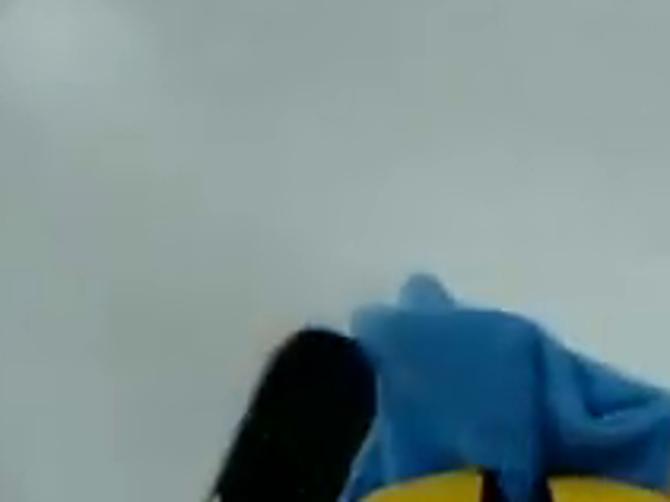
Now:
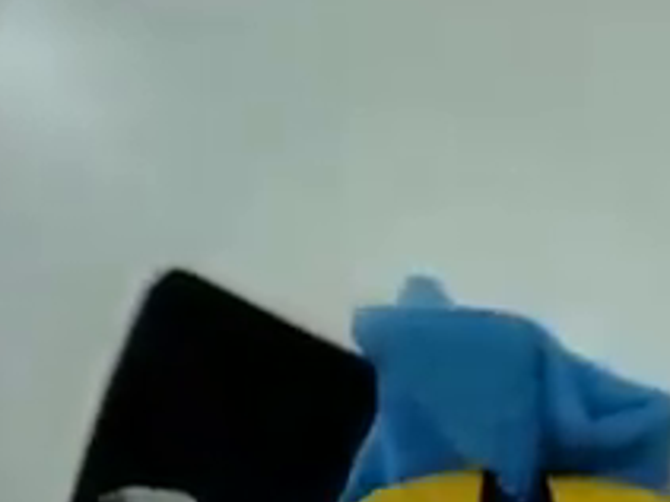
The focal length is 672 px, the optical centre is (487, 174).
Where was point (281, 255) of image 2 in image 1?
hidden
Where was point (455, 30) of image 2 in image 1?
[644, 53]
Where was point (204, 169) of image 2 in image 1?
[314, 197]
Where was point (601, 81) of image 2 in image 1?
out of view
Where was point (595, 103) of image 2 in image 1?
out of view
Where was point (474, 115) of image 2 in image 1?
out of view
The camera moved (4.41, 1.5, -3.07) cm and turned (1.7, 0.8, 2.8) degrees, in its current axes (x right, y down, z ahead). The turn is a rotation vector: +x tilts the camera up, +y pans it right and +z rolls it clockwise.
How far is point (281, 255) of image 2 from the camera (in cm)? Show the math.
Same point in image 1: hidden, so can't triangulate
Depth ≈ 18.1 cm
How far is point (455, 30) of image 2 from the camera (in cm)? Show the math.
Same point in image 1: (644, 53)
Lens distortion: small
Without the rotation = (644, 53) rotated by (-1.7, -0.8, -2.8) degrees = (628, 67)
Parallax in x = 628 − 455 = 173 px
Pixels from centre = 628 − 487 = 141 px
Depth = (focal length × move right − pixels from centre × move ahead) / parallax = (672 × 4.41 − 141 × (-3.07)) / 173 = (2963.52 − (-432.87)) / 173 = 3396.39 / 173 = 19.6 cm
